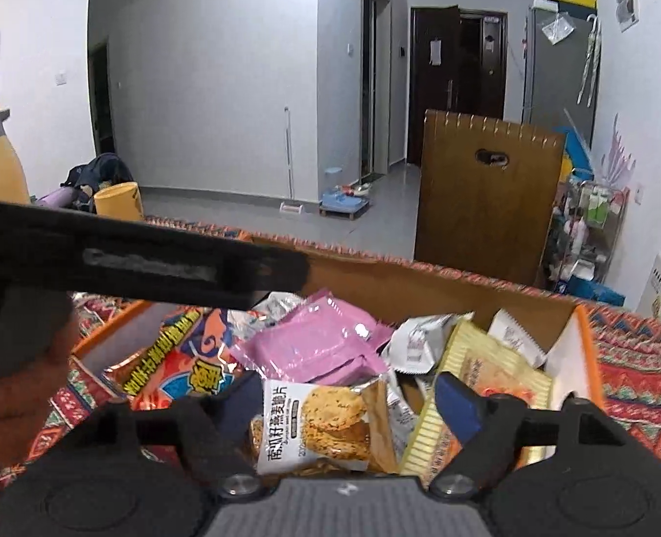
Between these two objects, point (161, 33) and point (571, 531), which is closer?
point (571, 531)

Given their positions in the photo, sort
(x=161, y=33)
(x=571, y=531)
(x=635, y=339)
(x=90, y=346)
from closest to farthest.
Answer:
(x=571, y=531), (x=90, y=346), (x=635, y=339), (x=161, y=33)

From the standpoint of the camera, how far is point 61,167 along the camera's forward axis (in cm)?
200.1

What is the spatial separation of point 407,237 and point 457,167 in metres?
1.515

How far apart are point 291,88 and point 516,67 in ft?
9.109

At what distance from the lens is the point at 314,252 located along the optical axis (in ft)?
1.148

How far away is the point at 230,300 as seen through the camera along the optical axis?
0.115 metres

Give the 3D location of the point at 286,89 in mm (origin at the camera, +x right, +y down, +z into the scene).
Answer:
(-339, -1346, 2498)

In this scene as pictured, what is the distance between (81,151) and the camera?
2.130 meters

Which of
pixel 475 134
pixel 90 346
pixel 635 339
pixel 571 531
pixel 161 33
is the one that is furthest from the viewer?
pixel 161 33

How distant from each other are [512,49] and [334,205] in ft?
9.816

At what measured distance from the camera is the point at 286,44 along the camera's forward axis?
91.57 inches

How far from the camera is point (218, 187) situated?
321.7cm

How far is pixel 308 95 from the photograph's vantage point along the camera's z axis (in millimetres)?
2451

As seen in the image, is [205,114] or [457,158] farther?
[205,114]

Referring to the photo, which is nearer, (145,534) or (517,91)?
(145,534)

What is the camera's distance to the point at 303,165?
8.948 ft

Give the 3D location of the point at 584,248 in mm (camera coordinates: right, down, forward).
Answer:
(1264, -122, 1496)

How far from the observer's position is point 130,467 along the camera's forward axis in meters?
0.053

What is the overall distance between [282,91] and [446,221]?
82.10 inches

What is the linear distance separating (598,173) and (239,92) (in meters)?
2.707

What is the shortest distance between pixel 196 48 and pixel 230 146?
1.017 m

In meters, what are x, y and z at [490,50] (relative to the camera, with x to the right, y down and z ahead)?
(1.830, -2.606, 3.422)
